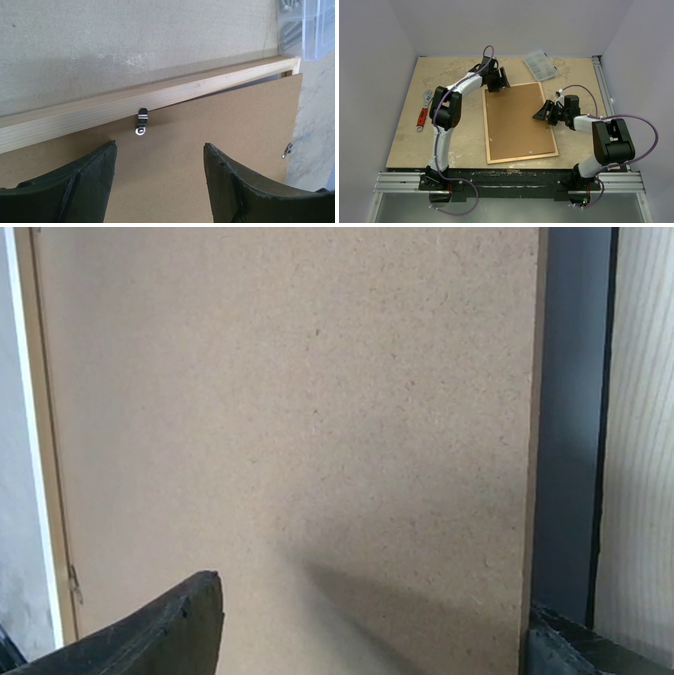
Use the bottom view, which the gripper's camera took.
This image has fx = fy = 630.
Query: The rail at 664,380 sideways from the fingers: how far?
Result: My estimate is 5.8 cm to the right.
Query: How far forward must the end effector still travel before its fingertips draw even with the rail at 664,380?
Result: About 0.8 cm along the axis.
